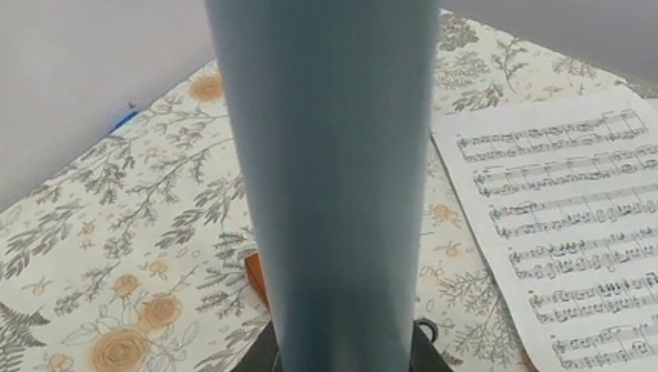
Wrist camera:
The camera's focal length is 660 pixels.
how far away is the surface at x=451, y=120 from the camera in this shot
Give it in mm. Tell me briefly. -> The surface at x=451, y=120 has a depth from the camera of 616 mm.
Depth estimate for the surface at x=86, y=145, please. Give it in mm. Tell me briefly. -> Relative to the camera, the surface at x=86, y=145 sits at a depth of 613 mm.
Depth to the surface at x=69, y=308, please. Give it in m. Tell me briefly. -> The distance from the camera to the surface at x=69, y=308 is 0.493 m.
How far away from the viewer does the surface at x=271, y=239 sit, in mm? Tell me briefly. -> From where the picture was taken, the surface at x=271, y=239 is about 72 mm away.
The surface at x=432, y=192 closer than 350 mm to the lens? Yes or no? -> no
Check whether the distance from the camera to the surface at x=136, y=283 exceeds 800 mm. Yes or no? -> no
